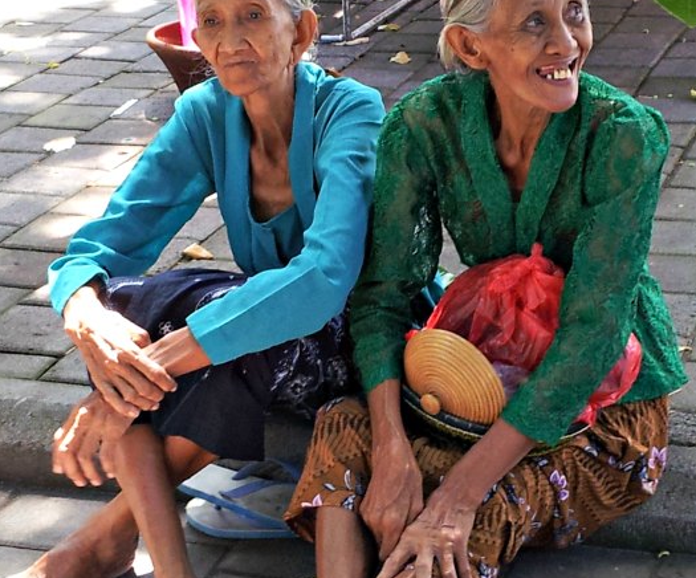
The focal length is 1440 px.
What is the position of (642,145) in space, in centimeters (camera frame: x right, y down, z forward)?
(52, -25, 253)

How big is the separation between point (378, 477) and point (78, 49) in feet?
14.1

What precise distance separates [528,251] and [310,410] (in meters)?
0.54

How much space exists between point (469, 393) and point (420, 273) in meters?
0.33

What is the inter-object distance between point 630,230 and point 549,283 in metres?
0.19

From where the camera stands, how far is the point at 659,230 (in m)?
4.08

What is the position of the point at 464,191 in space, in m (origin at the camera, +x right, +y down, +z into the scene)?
(0.22, -0.19, 2.73)

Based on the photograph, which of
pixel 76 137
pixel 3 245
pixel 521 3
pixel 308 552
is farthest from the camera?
pixel 76 137

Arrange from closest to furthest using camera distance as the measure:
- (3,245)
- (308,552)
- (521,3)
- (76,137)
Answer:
1. (521,3)
2. (308,552)
3. (3,245)
4. (76,137)

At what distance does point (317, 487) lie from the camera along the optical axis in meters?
2.61

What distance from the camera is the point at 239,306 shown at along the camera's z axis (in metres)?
2.64

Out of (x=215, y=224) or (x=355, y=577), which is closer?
(x=355, y=577)

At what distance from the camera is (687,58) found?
5.57 metres

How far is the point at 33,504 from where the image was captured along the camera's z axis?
129 inches

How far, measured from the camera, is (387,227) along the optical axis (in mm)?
2770

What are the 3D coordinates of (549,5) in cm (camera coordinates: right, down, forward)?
(35, -50, 252)

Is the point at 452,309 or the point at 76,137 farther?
the point at 76,137

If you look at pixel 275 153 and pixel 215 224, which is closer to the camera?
pixel 275 153

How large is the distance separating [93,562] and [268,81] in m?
1.02

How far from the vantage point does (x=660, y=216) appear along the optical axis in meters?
4.18

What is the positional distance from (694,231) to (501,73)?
1622mm

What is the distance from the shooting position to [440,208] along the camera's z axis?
9.22 feet

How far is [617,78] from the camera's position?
540 centimetres
